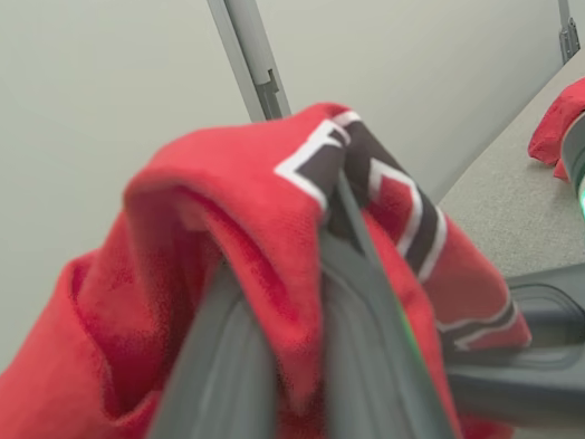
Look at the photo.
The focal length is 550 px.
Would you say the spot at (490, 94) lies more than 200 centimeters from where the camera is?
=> no
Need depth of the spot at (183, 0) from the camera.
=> roughly 62.6 centimeters
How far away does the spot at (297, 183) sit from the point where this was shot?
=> roughly 7.7 centimeters
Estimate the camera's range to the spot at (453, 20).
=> roughly 104.7 centimeters
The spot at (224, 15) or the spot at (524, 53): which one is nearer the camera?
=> the spot at (224, 15)
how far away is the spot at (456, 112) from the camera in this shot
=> roughly 109.9 centimeters
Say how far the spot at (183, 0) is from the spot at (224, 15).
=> roughly 6.3 centimeters
